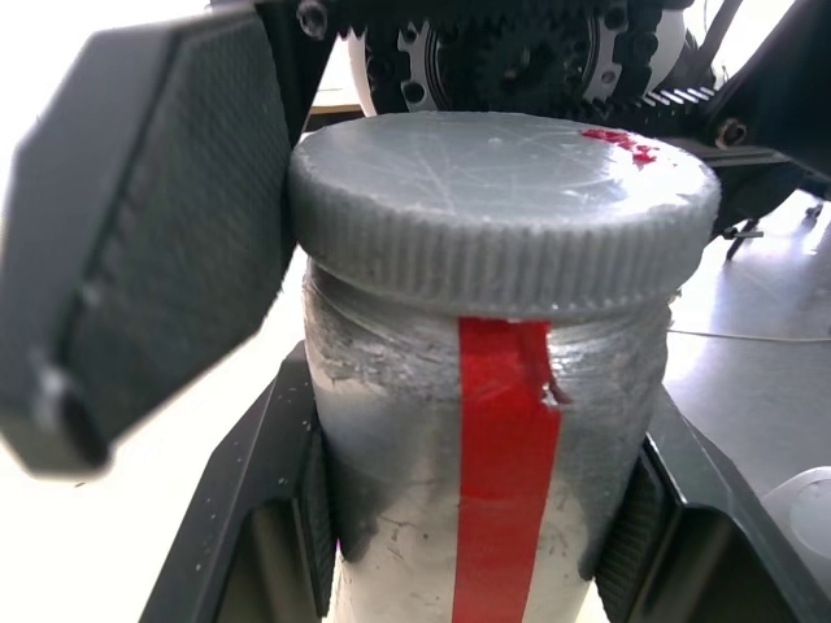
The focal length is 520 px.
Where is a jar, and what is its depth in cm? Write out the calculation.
Location: (500, 482)
Edges: (310, 367), (664, 367)
Apparent size = 664 - 310 = 354 px
Actual size ~ 4.2 cm
Distance = focal length * actual size / apparent size = 520 * 4.2 / 354 = 6.2 cm
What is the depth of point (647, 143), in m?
0.07
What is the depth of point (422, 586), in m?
0.07
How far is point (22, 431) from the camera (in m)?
0.04
